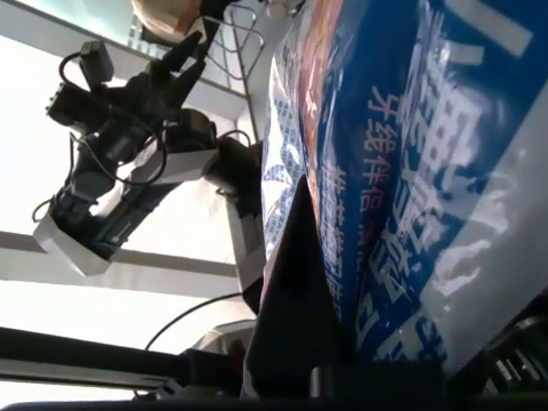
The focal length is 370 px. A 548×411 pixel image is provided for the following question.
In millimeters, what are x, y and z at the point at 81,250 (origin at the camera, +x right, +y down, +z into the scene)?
(-308, 73, 630)

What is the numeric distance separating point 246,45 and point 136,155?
2.93 meters

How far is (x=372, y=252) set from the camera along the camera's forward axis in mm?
67

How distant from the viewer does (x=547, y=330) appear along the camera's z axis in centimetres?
77.1

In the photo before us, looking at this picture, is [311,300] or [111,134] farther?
[111,134]

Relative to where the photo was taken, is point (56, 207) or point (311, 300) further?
point (56, 207)

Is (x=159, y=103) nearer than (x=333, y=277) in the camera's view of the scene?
No

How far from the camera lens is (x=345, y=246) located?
0.07m

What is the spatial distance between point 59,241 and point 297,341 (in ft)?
2.12

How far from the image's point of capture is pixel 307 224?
0.09m

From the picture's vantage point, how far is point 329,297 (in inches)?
2.99

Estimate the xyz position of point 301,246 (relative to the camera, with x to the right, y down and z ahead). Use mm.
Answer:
(7, 9, 86)

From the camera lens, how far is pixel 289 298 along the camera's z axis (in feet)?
0.26

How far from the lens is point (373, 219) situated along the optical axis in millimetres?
67

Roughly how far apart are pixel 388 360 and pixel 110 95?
544mm

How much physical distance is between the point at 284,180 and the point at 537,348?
0.95m

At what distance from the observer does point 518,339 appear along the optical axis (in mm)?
820

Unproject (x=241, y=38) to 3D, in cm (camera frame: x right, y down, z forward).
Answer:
(-27.4, -147.2, 329.3)

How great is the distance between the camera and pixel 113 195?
0.60 m

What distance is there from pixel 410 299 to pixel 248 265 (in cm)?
53.8

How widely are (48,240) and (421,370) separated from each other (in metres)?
0.67
